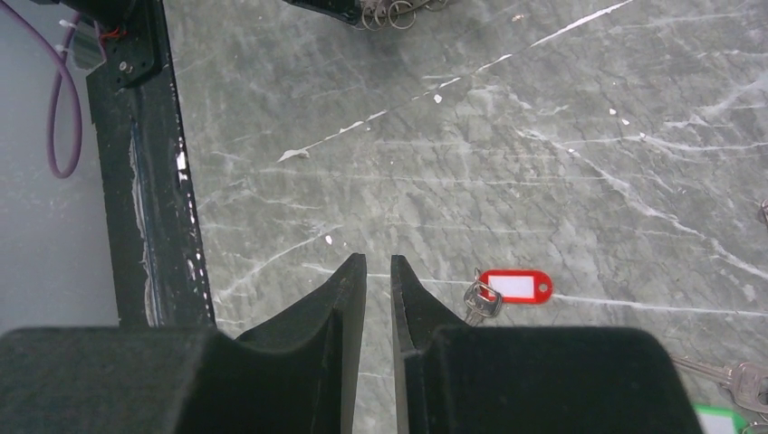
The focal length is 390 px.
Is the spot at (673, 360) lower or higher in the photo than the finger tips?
In the photo, the spot at (673, 360) appears lower than the finger tips.
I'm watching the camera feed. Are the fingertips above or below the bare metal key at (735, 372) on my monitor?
The fingertips appear above the bare metal key at (735, 372) in the image.
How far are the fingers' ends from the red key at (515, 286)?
Roughly 15.2 cm.
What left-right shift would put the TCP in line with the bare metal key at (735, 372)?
20.1 cm right or so.
